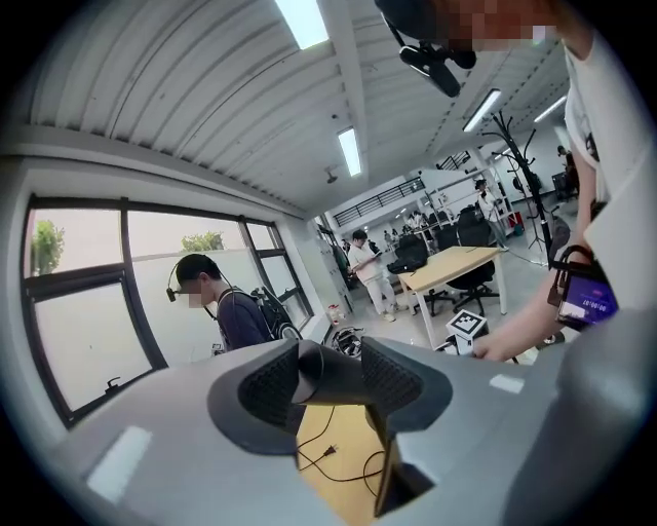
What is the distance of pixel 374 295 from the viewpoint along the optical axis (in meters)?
2.472

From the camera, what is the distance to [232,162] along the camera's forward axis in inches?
61.62

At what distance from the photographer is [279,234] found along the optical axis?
327.2cm

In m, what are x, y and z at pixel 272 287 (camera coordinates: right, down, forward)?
(-0.926, 0.395, 2.509)

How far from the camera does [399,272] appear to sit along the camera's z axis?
2061mm

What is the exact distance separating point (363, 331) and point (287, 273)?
182.0 centimetres

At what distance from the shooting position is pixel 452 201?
9.777 ft

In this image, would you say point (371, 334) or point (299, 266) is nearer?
point (371, 334)

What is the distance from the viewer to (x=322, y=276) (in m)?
3.081

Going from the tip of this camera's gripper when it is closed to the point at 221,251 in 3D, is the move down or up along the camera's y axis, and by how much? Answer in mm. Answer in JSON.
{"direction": "up", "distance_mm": 219}

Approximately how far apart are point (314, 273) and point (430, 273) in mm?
2139

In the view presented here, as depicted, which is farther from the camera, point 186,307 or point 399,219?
point 399,219

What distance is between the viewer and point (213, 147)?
3.947 feet

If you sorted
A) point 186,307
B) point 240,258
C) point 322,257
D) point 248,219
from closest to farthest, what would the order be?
1. point 186,307
2. point 240,258
3. point 248,219
4. point 322,257

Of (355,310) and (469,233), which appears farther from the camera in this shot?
(355,310)

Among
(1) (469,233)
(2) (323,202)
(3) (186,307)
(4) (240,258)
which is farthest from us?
(2) (323,202)

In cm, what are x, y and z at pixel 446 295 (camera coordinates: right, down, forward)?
(196.2, 52.6, 218.4)

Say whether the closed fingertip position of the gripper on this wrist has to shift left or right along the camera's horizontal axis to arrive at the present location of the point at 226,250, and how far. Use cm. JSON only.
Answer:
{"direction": "left", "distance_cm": 139.2}

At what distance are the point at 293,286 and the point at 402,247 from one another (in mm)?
2191

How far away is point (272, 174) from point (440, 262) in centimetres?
271.8

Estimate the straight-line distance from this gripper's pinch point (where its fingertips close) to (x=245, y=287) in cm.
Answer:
222.0

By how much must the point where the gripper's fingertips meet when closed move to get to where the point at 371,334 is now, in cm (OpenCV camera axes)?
(67.7, 106.5, 216.9)

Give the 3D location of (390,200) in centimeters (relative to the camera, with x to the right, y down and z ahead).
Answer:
(197.2, -197.5, 447.5)

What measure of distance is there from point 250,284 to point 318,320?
1436 millimetres

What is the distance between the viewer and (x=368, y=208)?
4.741 metres

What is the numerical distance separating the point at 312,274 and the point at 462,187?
417.4 centimetres

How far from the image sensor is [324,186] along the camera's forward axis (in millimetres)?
3378
